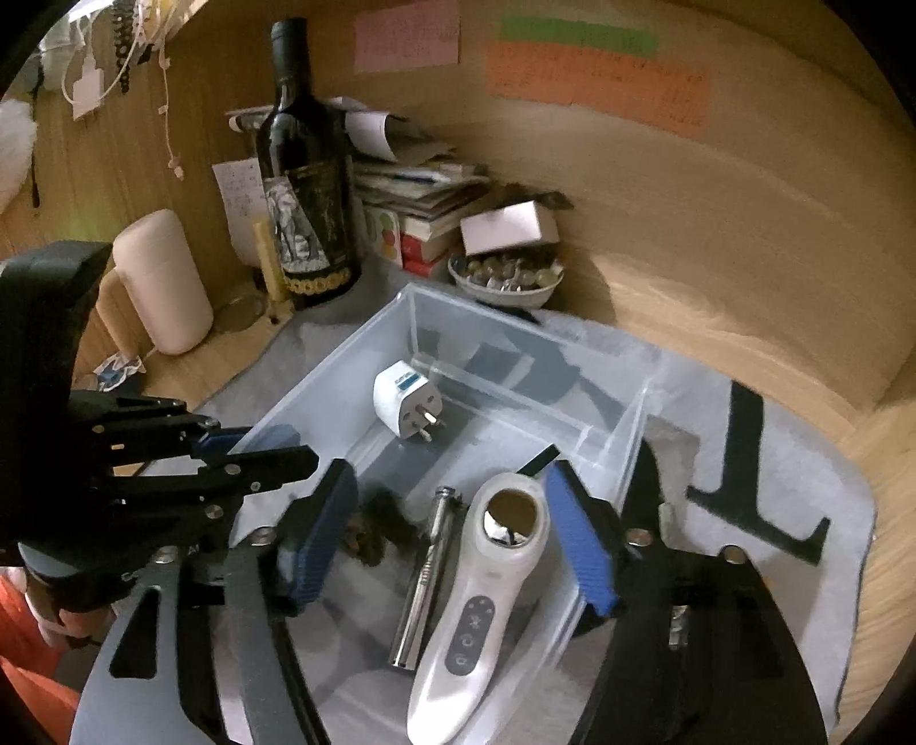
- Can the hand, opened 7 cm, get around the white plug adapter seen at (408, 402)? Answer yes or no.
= yes
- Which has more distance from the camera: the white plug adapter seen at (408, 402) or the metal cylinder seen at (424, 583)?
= white plug adapter
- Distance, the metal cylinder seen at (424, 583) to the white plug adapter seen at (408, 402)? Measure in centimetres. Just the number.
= 10.4
